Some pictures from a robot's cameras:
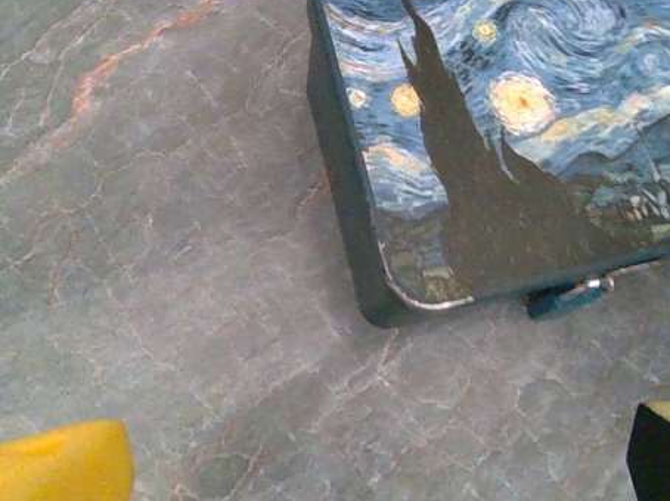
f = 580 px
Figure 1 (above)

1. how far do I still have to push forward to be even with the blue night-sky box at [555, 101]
0.128 metres
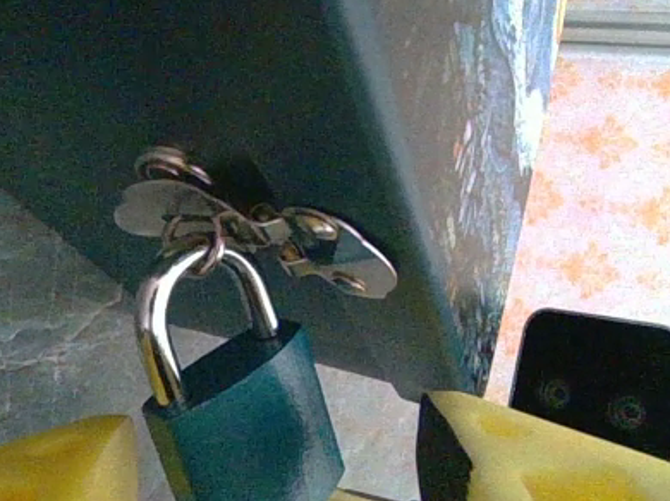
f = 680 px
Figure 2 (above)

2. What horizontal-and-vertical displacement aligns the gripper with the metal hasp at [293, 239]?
Right by 0.002 metres / up by 0.028 metres
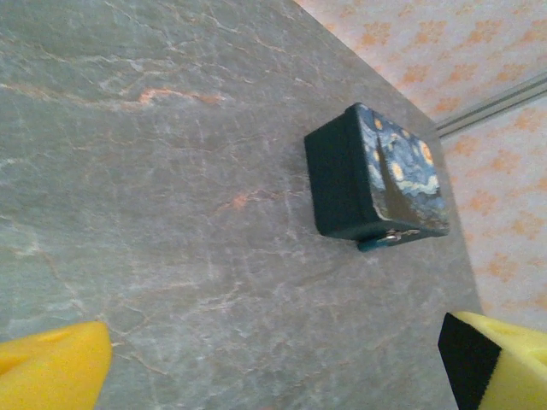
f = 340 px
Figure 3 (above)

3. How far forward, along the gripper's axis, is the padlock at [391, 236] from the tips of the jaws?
0.257 metres
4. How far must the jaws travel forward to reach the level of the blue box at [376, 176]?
0.238 metres
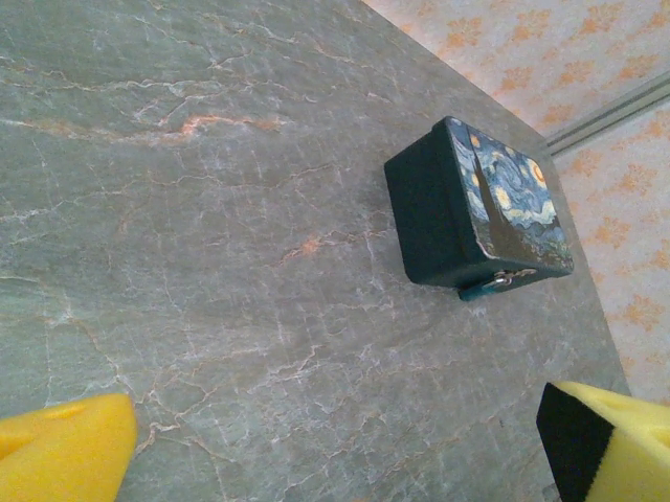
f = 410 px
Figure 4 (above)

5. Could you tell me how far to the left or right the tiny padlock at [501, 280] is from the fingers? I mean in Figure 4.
Right by 0.150 metres
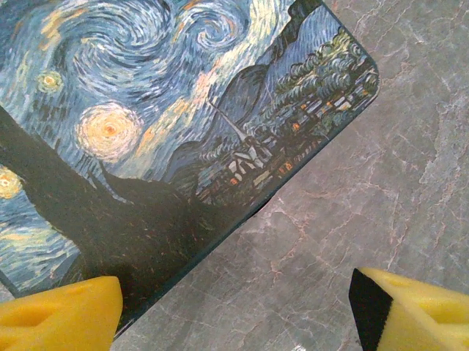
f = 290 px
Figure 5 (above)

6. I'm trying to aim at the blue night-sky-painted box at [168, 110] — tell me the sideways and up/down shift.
Left by 0.027 metres / up by 0.046 metres
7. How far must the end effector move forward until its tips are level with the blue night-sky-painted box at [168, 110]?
0.045 metres
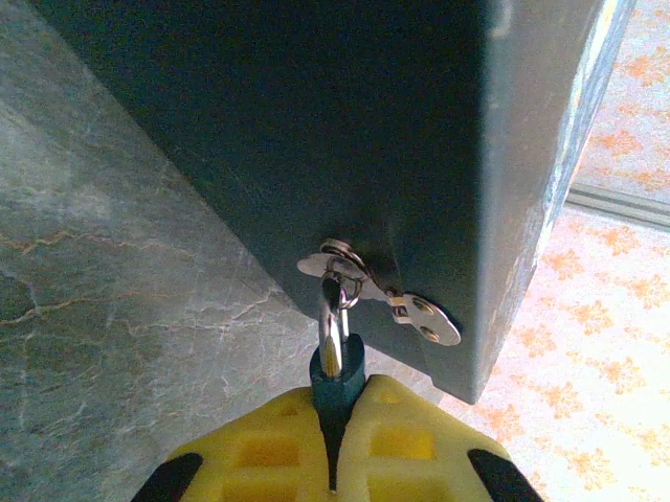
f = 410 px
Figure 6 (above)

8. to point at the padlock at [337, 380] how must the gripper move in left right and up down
Right by 0.000 metres / up by 0.017 metres
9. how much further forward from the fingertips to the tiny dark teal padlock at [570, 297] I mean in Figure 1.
0.123 metres
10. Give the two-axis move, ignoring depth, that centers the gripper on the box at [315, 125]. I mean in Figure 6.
Left by 0.003 metres / up by 0.063 metres
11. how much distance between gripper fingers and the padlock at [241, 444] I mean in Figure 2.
0.007 metres
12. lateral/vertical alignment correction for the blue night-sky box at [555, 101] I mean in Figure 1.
Right by 0.060 metres / up by 0.022 metres
